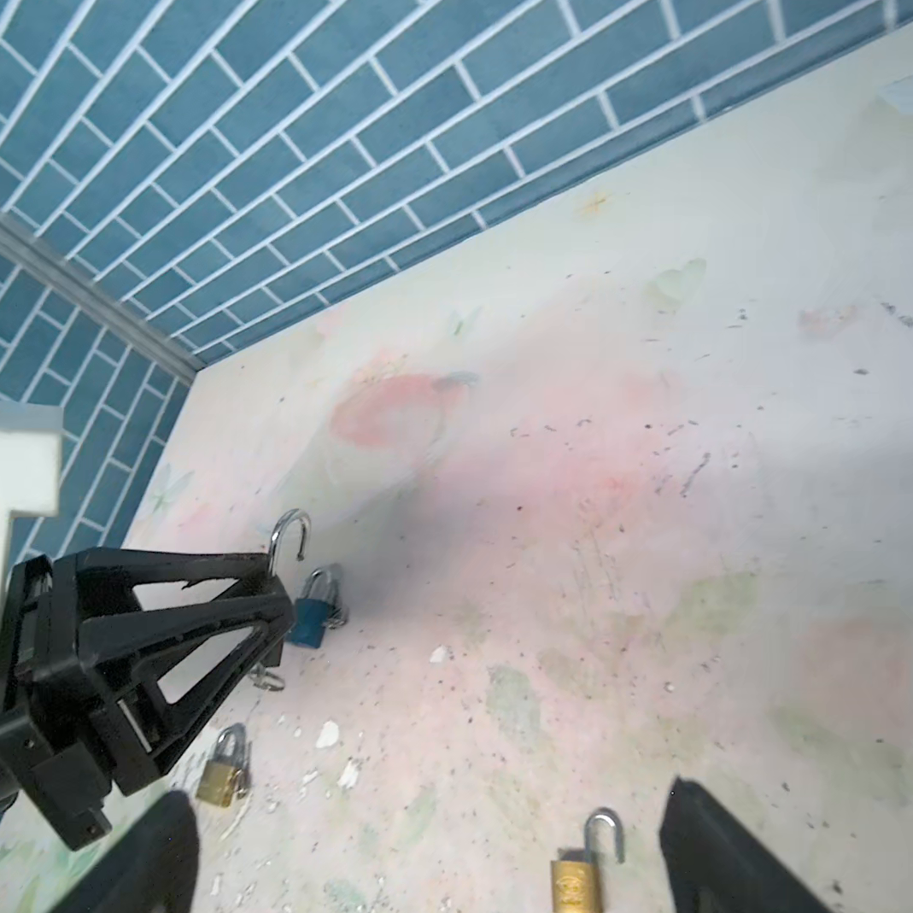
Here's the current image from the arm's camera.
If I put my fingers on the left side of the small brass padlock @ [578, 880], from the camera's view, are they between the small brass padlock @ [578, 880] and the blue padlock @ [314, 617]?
Yes.
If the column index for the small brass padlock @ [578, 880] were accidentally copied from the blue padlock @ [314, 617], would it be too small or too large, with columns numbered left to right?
Too small.
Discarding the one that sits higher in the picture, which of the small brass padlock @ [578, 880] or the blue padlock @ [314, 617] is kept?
The small brass padlock.
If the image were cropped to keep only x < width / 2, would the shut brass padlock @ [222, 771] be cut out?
No.
